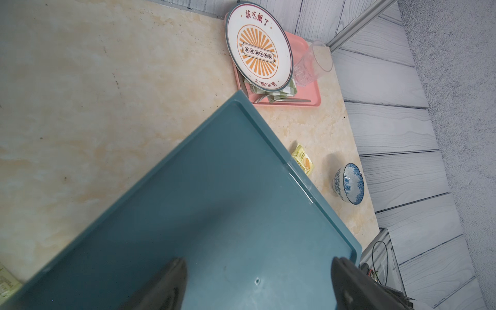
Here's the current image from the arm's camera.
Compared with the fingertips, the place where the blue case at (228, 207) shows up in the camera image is higher.
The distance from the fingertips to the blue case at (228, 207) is 3.4 cm.
